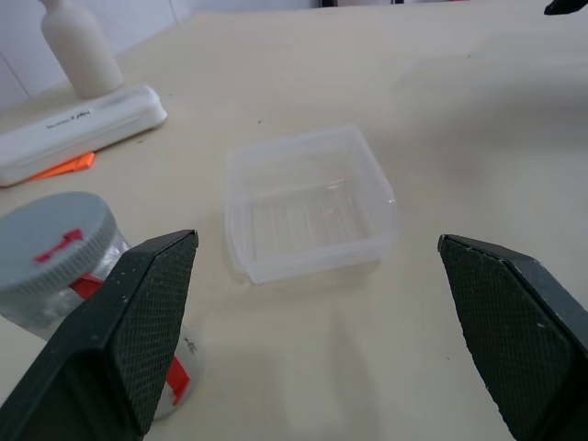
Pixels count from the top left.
camera-to-spot at (14, 165) distance: 37.8 centimetres
deeper of the spot at (69, 24) and the spot at (136, 340): the spot at (69, 24)
camera-to-spot at (476, 322) distance: 8.3 centimetres
sensor-to-spot at (541, 287) distance: 6.7 centimetres
the spot at (493, 306) camera range: 7.6 centimetres
distance camera to the spot at (75, 293): 12.2 centimetres
